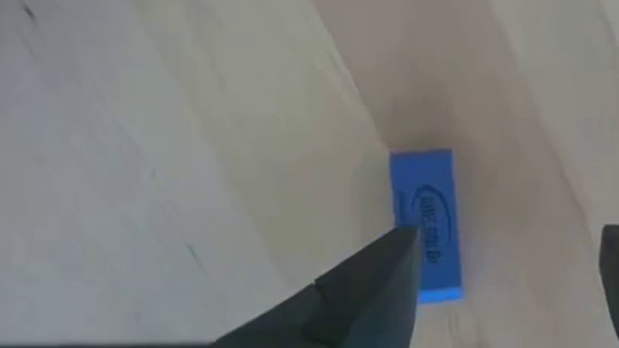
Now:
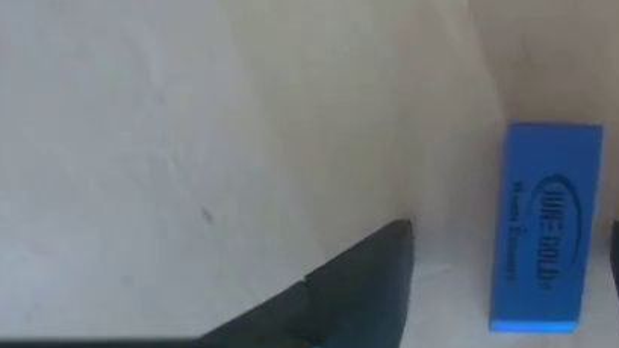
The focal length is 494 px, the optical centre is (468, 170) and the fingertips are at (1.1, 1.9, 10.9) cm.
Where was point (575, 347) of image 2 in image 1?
[469, 309]
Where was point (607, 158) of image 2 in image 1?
[458, 170]
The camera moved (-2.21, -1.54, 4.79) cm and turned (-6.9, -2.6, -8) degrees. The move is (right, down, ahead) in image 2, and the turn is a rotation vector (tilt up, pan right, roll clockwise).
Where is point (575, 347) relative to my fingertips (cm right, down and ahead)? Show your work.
Match in image 1: (469, 309)
Lens distortion: small
With the camera's turn undone = (469, 309) rotated by (6.9, 2.6, 8) degrees = (476, 247)
Shift in y = 247 − 347 = -100 px
Pixels from centre = 247 − 170 = 77 px
Depth = (focal length × move down − pixels from centre × move ahead) ÷ shift = (494 × (-1.54) − 77 × 4.79) ÷ (-100) = (-760.76 − 368.83) ÷ (-100) = -1129.59 ÷ (-100) = 11.3 cm
Right of the camera = (x − centre x) × depth ÷ focal length = (575 − 468) × 11.3 ÷ 494 = 2.4 cm
Down from the camera = (y − centre y) × depth ÷ focal length = (347 − 170) × 11.3 ÷ 494 = 4.0 cm
Offset = (right, down, depth) − fingertips = (2.4, 4.0, 11.3) − (1.1, 1.9, 10.9) = (1.3, 2.1, 0.4) cm
Between the fingers? no
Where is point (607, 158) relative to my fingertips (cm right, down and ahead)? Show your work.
Match in image 1: (458, 170)
Lens distortion: small
With the camera's turn undone = (458, 170) rotated by (6.9, 2.6, 8) degrees = (485, 111)
Shift in x = 485 − 607 = -122 px
Pixels from centre = 485 − 468 = 17 px
Depth = (focal length × move right − pixels from centre × move ahead) ÷ shift = (494 × (-2.21) − 17 × 4.79) ÷ (-122) = (-1091.74 − 81.43) ÷ (-122) = -1173.17 ÷ (-122) = 9.6 cm
Right of the camera = (x − centre x) × depth ÷ focal length = (607 − 468) × 9.6 ÷ 494 = 2.7 cm
Down from the camera = (y − centre y) × depth ÷ focal length = (158 − 170) × 9.6 ÷ 494 = -0.2 cm
Offset = (right, down, depth) − fingertips = (2.7, -0.2, 9.6) − (1.1, 1.9, 10.9) = (1.6, -2.1, -1.3) cm
Between the fingers? no
